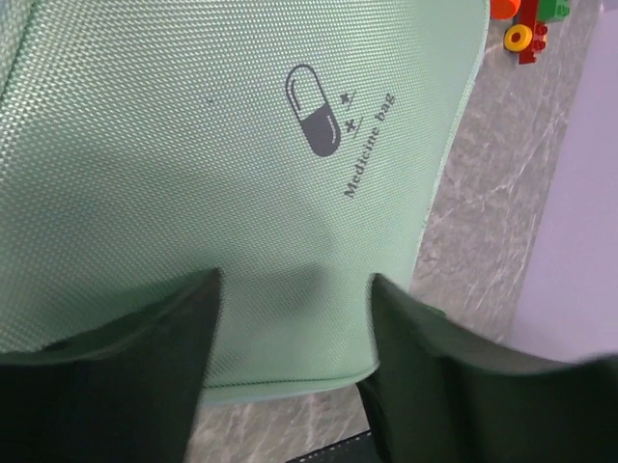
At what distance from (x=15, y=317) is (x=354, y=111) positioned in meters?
0.15

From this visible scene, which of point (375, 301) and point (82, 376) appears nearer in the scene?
point (82, 376)

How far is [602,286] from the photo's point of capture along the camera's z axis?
62.9 centimetres

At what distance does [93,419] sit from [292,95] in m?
0.12

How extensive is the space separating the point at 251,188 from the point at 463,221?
39.2 centimetres

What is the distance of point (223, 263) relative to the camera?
0.479ft

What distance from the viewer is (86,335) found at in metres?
0.08

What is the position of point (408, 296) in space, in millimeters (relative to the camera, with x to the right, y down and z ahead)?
(30, 19, 114)

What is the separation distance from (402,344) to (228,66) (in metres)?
0.10

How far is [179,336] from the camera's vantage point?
4.12 inches

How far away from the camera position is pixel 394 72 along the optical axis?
0.590 feet

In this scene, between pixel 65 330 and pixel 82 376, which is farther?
pixel 65 330

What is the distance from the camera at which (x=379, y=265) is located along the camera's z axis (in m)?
0.21

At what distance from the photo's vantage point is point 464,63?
0.23 meters

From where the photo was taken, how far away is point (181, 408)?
108 millimetres

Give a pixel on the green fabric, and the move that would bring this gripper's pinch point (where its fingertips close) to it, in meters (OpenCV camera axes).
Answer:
(240,145), offset (-0.018, -0.050, -0.012)

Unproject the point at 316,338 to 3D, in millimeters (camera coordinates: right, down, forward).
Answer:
(4, 52, 189)

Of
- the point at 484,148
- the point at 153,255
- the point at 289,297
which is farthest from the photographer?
the point at 484,148
